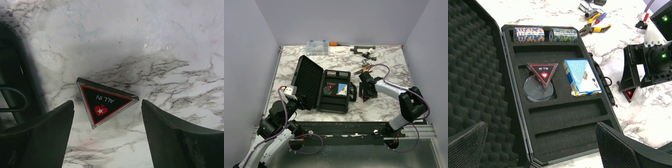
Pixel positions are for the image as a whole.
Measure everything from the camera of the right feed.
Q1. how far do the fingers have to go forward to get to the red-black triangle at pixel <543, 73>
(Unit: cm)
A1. 22.1 centimetres

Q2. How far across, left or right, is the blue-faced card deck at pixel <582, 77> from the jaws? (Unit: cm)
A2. right: 8.1 centimetres

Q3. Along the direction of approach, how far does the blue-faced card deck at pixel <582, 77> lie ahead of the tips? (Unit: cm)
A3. 22.5 centimetres

